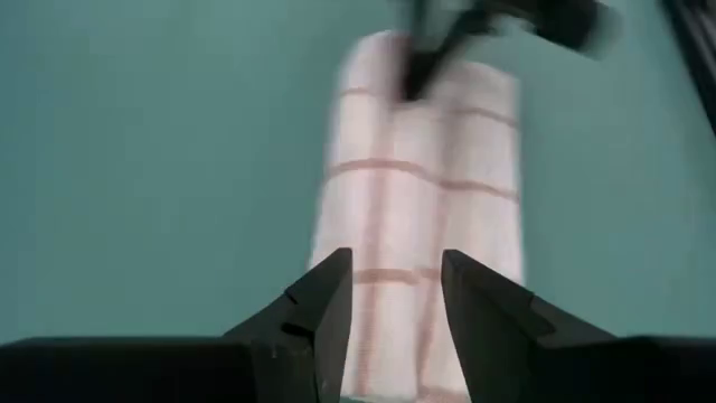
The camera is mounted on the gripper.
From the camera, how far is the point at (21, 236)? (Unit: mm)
About 238 mm.
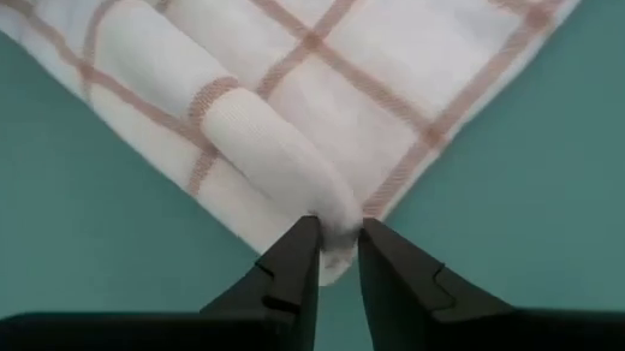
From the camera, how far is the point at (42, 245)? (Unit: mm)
About 196 mm.
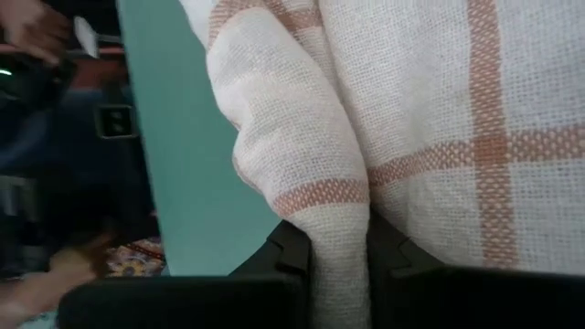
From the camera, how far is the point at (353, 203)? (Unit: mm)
About 85 mm.
